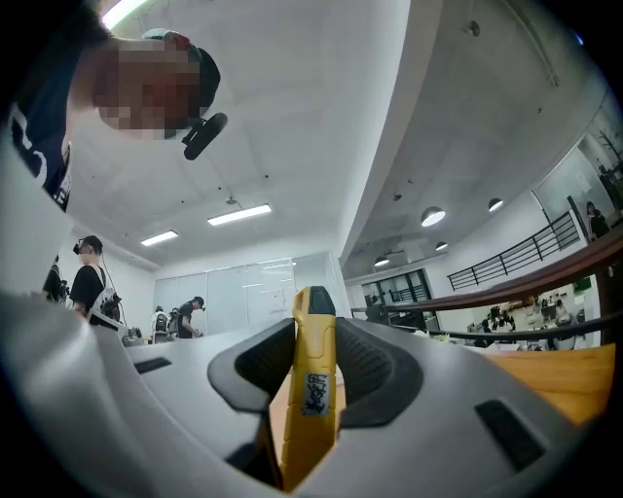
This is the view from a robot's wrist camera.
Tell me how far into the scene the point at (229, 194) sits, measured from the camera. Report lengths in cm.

303.8

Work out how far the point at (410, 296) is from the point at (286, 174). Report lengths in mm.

7803

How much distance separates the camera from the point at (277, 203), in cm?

360.0

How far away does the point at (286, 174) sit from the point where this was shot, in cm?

290.9

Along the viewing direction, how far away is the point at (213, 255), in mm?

3623

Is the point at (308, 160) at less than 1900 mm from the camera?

no

